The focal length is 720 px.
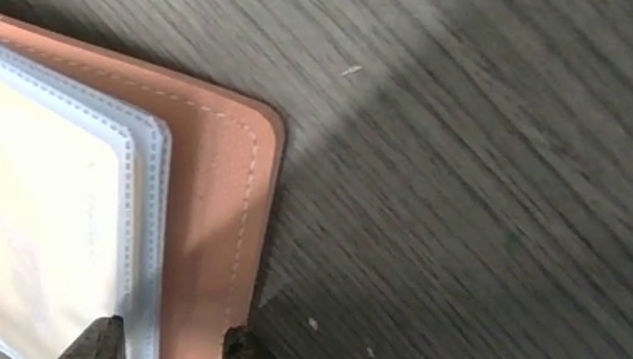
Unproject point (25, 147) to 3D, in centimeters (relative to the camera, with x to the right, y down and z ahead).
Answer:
(-5.4, -0.6, 13.0)

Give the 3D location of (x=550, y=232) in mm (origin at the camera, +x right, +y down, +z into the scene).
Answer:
(31, 8, 106)

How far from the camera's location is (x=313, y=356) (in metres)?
0.140

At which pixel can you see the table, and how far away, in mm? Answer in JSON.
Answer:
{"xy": [573, 91], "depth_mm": 96}

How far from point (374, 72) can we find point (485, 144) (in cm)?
1.8

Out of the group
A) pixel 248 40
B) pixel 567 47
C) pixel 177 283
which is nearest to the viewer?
pixel 567 47

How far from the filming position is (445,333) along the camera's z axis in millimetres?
123

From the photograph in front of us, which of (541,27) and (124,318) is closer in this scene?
(541,27)

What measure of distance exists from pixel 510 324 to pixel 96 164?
0.236ft

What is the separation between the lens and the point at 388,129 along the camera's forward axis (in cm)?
11.1

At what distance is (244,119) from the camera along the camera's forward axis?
11.7 centimetres

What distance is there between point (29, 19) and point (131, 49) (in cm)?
2.5

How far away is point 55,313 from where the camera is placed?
15.2 cm

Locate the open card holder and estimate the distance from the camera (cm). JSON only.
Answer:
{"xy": [229, 174], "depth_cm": 12.3}

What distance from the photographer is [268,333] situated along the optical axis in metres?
0.144

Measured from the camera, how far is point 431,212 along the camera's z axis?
0.372ft

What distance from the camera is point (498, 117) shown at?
4.03 inches

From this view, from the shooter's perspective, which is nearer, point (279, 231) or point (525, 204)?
point (525, 204)

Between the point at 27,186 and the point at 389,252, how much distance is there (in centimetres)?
7.0
